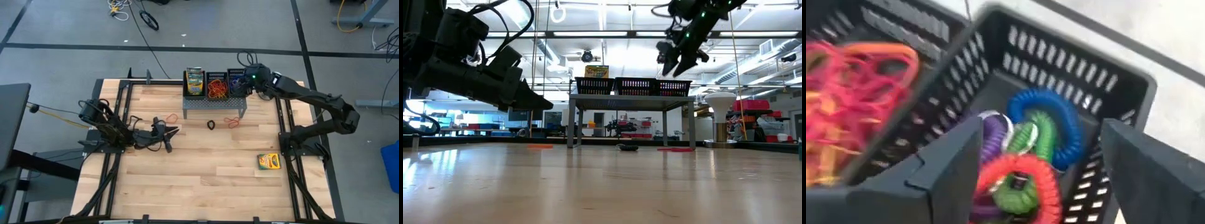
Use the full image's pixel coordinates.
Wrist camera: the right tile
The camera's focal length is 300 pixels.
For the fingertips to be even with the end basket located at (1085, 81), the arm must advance 8.4 centimeters.
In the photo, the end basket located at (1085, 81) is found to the right of the gripper.
